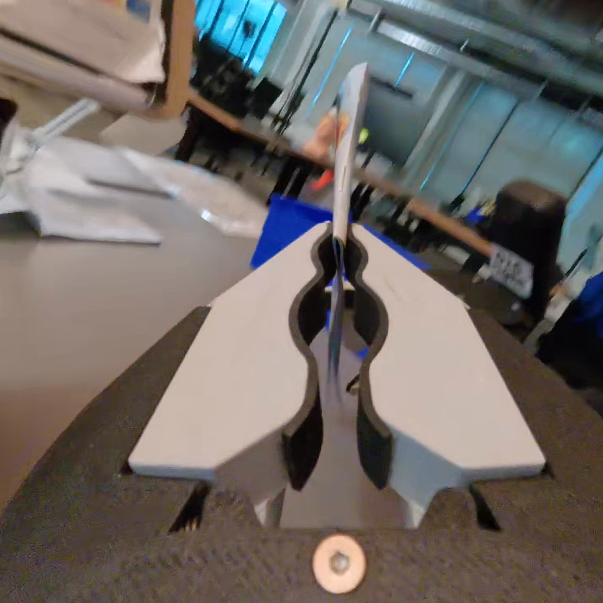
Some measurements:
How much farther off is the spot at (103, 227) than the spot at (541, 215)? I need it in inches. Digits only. 9.8
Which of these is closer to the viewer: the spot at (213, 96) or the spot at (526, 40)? spot at (213, 96)
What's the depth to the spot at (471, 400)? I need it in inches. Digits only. 2.9
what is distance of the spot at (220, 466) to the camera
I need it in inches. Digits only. 2.7
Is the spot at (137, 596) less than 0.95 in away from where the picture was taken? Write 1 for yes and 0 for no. 0
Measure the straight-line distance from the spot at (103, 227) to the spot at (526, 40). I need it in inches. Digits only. 216.7
